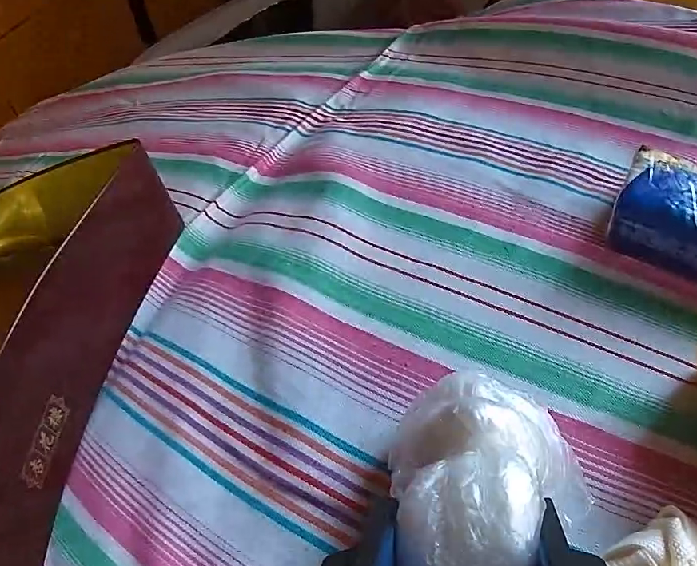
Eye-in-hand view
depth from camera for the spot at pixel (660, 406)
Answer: 13.0 cm
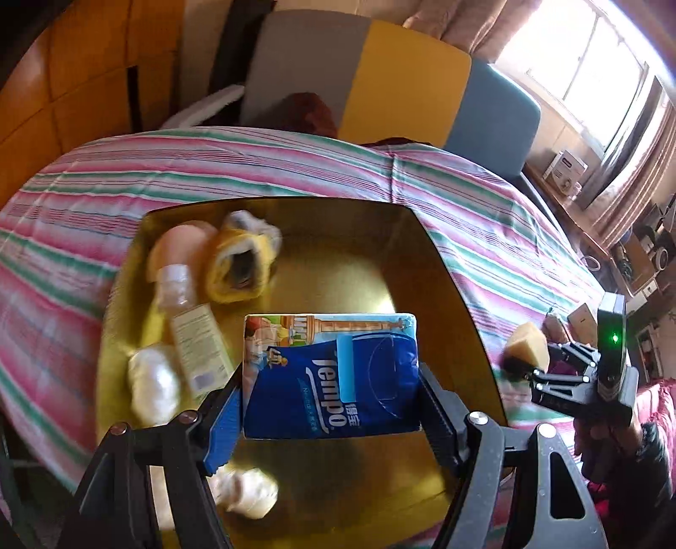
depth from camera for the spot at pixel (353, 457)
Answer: 16.6 cm
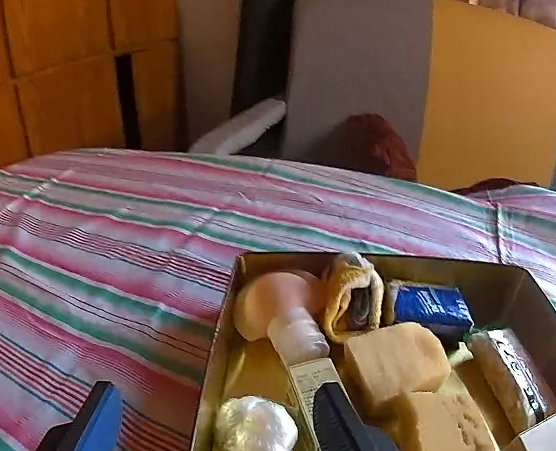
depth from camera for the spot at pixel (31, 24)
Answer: 72.8 cm
